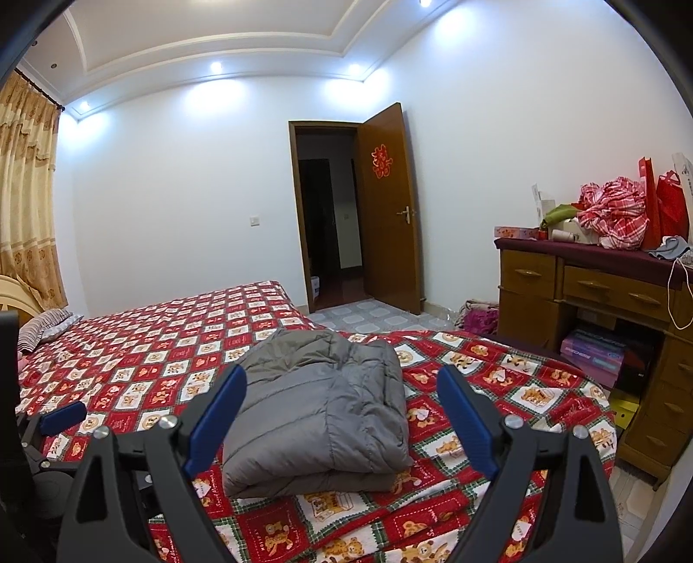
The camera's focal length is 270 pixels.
Prompt: Would you say the spot at pixel (298, 132) sits under 1.7 metres away from the camera? Return a boolean.
Response: False

Prompt: Guess how far the jacket at (320, 411) is from the lens.
Response: Approx. 0.26 metres.

Prompt: Please tell me the depth of the spot at pixel (171, 226) as seen from the camera.
Response: Approx. 2.02 metres.

Prompt: Tell me the distance from the viewpoint to the spot at pixel (384, 101).
Response: Approx. 2.22 metres.

Prompt: How far does the camera sit from the spot at pixel (362, 175)?
Response: Approx. 2.73 metres.

Prompt: How far away does the spot at pixel (450, 256) sit from the point where this was shot?
Response: Approx. 1.98 metres.

Prompt: What's the 3D distance the jacket at (320, 411) to the spot at pixel (450, 256)?
Response: Approx. 1.98 metres.

